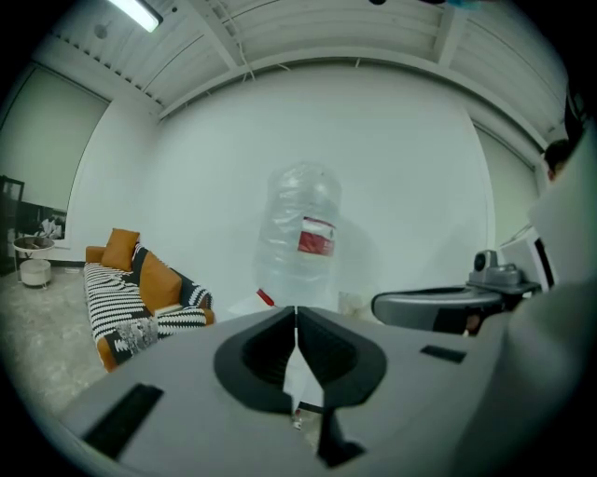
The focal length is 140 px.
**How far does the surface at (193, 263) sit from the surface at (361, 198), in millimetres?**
1119 mm

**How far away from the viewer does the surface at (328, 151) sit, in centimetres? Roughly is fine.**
69 cm

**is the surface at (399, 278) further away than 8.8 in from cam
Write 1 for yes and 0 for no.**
1

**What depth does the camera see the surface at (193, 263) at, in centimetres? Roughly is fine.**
85 cm

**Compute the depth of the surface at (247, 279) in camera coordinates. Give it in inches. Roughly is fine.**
29 in

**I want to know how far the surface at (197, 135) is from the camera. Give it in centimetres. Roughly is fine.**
103 cm

